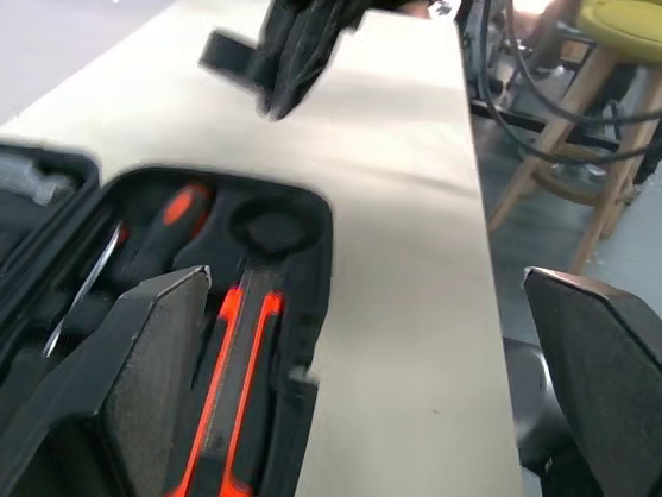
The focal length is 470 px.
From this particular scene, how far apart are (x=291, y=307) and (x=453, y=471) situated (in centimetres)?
9.9

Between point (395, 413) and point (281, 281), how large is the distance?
8.3cm

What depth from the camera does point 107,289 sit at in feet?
0.716

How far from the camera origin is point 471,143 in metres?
0.381

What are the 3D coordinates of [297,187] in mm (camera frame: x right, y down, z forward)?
(-19, -35, 273)

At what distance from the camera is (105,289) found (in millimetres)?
218

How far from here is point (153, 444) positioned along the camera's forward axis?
0.233ft

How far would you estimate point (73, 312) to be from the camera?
0.202 meters

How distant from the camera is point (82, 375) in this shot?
6.2 cm

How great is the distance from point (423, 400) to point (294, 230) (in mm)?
114

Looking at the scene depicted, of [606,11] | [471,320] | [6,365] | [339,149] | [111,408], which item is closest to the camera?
[111,408]

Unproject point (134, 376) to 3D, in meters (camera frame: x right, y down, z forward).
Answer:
(-0.028, 0.018, 0.065)

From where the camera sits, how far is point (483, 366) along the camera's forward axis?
22.6cm

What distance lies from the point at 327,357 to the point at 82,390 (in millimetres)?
168

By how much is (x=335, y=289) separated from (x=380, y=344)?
40mm

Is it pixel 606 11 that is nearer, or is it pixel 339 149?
pixel 339 149

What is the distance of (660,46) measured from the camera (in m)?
0.961

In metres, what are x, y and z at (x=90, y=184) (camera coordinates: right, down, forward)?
(-0.129, -0.034, 0.251)

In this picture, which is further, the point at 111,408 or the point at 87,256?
the point at 87,256

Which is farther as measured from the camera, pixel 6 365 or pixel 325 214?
pixel 325 214

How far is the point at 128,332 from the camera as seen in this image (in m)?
0.069

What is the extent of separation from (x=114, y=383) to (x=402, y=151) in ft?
1.062

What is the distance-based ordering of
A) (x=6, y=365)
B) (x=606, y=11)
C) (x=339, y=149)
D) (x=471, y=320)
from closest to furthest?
(x=6, y=365)
(x=471, y=320)
(x=339, y=149)
(x=606, y=11)
